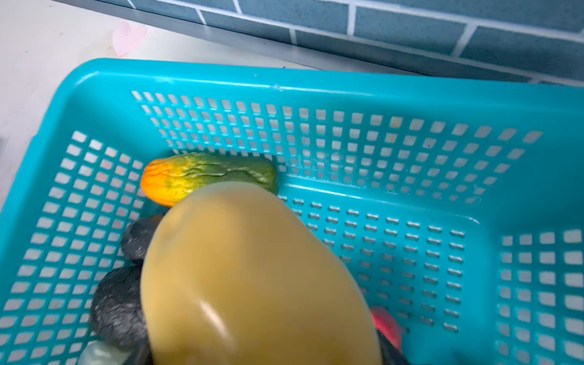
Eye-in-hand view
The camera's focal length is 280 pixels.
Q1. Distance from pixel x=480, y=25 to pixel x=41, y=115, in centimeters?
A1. 46.9 cm

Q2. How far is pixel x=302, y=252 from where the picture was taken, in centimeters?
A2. 7.8 cm

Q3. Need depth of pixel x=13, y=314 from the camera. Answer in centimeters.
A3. 16.7 cm

